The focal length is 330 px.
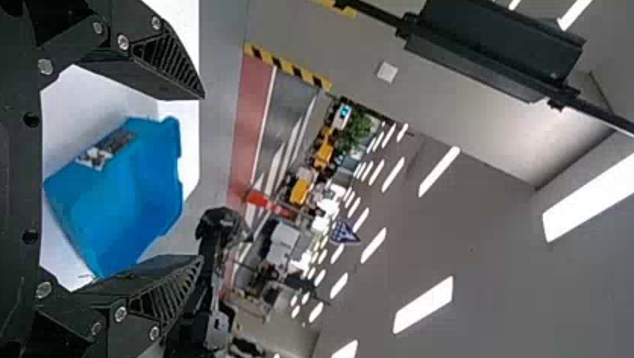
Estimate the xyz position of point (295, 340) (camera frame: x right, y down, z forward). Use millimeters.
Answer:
(-483, 3559, 7200)

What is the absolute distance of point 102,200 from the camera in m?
0.613

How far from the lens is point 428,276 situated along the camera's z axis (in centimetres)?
380.4

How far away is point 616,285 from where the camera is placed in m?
1.645

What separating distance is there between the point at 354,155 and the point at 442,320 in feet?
24.691

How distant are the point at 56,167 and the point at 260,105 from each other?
3779mm

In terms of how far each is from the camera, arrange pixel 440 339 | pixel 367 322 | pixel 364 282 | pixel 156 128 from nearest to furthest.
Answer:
pixel 156 128 → pixel 440 339 → pixel 367 322 → pixel 364 282

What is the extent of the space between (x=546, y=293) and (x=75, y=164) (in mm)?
2498

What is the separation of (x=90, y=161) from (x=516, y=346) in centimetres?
252.3

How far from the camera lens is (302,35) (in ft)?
8.107

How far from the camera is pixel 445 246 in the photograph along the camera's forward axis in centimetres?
376.9

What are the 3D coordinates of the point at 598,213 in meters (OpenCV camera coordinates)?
(1.690, 0.205, 1.951)

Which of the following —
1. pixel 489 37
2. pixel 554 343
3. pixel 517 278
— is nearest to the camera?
pixel 489 37

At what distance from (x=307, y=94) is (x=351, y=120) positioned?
3.735 metres

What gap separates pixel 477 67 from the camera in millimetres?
1560

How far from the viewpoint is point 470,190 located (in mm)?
3779

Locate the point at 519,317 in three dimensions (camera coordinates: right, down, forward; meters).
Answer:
(1.349, 0.927, 2.168)

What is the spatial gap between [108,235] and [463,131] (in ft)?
8.208

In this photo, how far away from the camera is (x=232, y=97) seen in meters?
3.007

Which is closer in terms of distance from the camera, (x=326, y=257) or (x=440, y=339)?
(x=440, y=339)

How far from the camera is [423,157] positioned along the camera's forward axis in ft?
20.355

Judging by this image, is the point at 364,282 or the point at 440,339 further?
the point at 364,282

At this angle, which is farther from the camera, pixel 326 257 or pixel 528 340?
pixel 326 257
